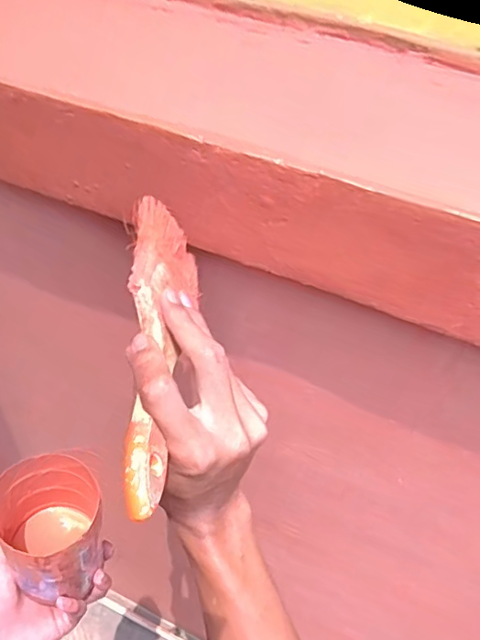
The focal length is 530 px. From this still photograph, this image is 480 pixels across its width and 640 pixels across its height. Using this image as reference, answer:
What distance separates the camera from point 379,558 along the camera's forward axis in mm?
626

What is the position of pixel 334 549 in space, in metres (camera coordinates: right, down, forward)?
(0.113, 0.285, 0.624)

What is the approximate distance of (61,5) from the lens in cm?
45.8

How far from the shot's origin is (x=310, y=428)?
49.4cm

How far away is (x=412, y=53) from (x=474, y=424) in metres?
0.27

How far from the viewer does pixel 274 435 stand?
20.17 inches

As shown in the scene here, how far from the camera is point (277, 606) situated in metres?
0.33

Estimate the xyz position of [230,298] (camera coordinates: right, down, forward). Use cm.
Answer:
(-1.1, -0.9, 42.4)

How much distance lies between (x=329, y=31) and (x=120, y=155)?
0.606 ft

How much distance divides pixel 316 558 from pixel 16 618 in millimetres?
382

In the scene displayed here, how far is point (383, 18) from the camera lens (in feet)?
1.48

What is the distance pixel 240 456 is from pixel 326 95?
0.27 metres

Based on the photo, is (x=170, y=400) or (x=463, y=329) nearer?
(x=170, y=400)

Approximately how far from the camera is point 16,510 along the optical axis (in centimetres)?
41.1

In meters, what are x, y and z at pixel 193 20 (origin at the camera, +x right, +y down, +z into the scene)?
(-0.042, -0.212, 0.454)

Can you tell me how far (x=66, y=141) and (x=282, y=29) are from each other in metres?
0.18

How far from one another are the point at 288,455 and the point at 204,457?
27.6 centimetres

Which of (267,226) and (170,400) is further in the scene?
(267,226)

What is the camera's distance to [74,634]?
1.19 m

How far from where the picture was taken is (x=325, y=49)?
0.44 m
